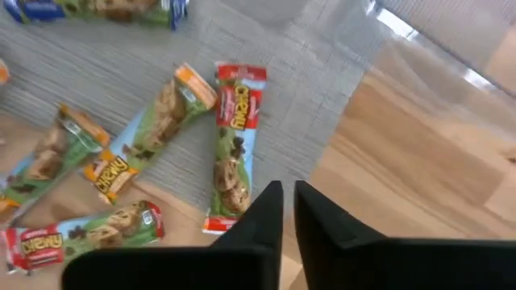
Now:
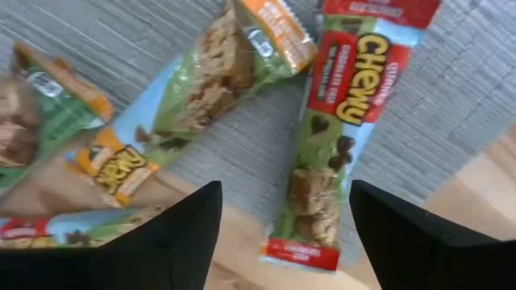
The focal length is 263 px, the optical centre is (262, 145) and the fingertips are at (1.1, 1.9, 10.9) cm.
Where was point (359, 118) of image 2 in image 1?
[242, 126]
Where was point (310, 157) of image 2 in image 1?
[221, 152]
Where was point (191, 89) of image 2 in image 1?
[153, 120]
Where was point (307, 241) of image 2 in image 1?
[231, 212]
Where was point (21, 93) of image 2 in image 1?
[58, 132]
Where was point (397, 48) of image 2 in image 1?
[253, 90]
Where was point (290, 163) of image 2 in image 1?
[213, 161]
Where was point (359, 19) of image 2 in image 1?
[234, 79]
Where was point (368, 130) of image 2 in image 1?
[252, 134]
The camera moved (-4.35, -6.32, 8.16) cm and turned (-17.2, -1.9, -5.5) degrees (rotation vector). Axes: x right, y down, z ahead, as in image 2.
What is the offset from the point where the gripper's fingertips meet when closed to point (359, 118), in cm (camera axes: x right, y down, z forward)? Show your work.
Match in image 1: (242, 126)
Lens distortion: small
With the camera's turn undone = (242, 126) rotated by (17.2, 1.9, 5.5) degrees = (256, 41)
Parallax in x = 256 - 359 = -103 px
Pixels from centre = 256 - 262 = -6 px
Depth = (focal length * move right - pixels from centre * move ahead) / parallax = (263 * (-4.35) - (-6) * 8.16) / (-103) = (-1144.05 - (-48.96)) / (-103) = -1095.09 / (-103) = 10.6 cm
Right of the camera = (x - centre x) * depth / focal length = (359 - 262) * 10.6 / 263 = 3.9 cm
Down from the camera = (y - centre y) * depth / focal length = (118 - 145) * 10.6 / 263 = -1.1 cm
Offset = (right, down, depth) - fingertips = (3.9, -1.1, 10.6) - (1.1, 1.9, 10.9) = (2.8, -3.0, -0.3) cm
Would closing now pinch that exact spot? no
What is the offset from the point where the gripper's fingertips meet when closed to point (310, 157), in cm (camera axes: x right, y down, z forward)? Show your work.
Match in image 1: (221, 152)
Lens distortion: small
With the camera's turn undone = (221, 152) rotated by (17.2, 1.9, 5.5) degrees = (232, 68)
Parallax in y = 68 - 157 = -89 px
Pixels from centre = 68 - 145 = -77 px
Depth = (focal length * move down - pixels from centre * move ahead) / parallax = (263 * (-6.32) - (-77) * 8.16) / (-89) = (-1662.16 - (-628.32)) / (-89) = -1033.84 / (-89) = 11.6 cm
Right of the camera = (x - centre x) * depth / focal length = (310 - 262) * 11.6 / 263 = 2.1 cm
Down from the camera = (y - centre y) * depth / focal length = (157 - 145) * 11.6 / 263 = 0.5 cm
Offset = (right, down, depth) - fingertips = (2.1, 0.5, 11.6) - (1.1, 1.9, 10.9) = (1.0, -1.4, 0.7) cm
Would closing now pinch that exact spot? maybe
